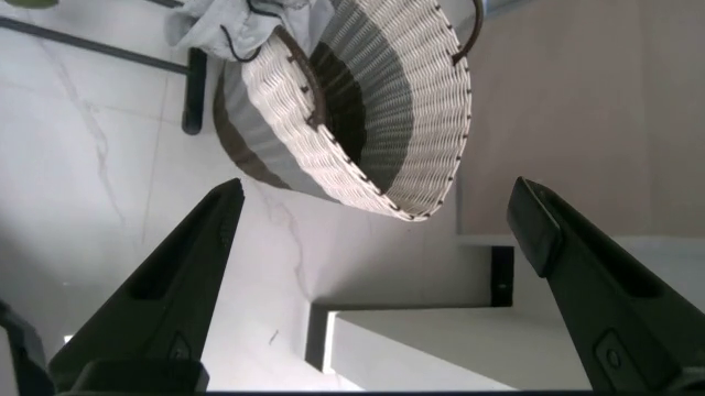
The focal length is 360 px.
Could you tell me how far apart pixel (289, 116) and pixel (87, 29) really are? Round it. Somewhere around 52 cm.
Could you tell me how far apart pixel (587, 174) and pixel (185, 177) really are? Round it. Somewhere around 105 cm.
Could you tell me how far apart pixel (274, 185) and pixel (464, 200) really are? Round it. Somewhere around 75 cm.
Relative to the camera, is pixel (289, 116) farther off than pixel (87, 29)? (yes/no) no
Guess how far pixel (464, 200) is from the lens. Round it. Somewhere near 128 cm.
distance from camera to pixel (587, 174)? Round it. I'd estimate 98 cm.
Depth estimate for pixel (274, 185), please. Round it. Pixel (274, 185) sits about 81 cm away.
